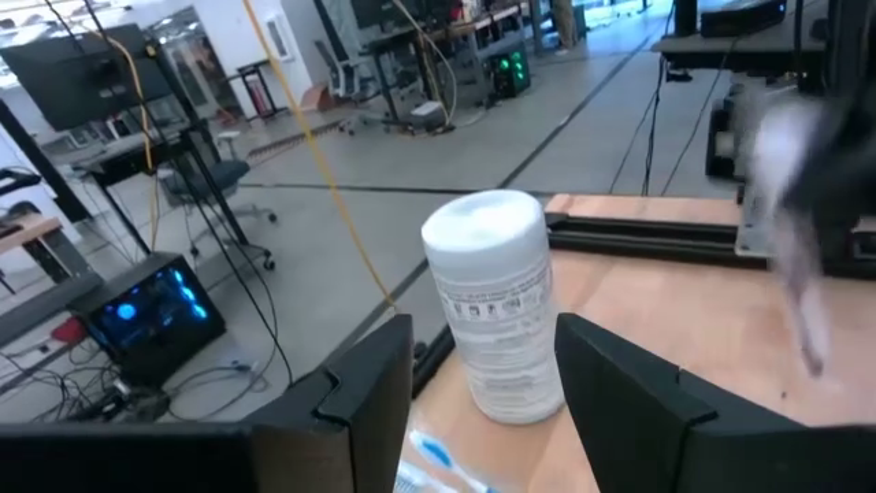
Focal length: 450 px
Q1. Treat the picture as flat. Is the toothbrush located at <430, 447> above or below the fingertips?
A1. In the picture, the toothbrush located at <430, 447> is below the fingertips.

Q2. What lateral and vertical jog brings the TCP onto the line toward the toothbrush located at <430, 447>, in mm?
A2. 17 millimetres left and 152 millimetres down in the tool frame.

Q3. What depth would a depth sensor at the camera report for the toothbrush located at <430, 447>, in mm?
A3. Maybe 273 millimetres.

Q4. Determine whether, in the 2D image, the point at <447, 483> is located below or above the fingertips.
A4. The point at <447, 483> appears below the fingertips in the 2D image.

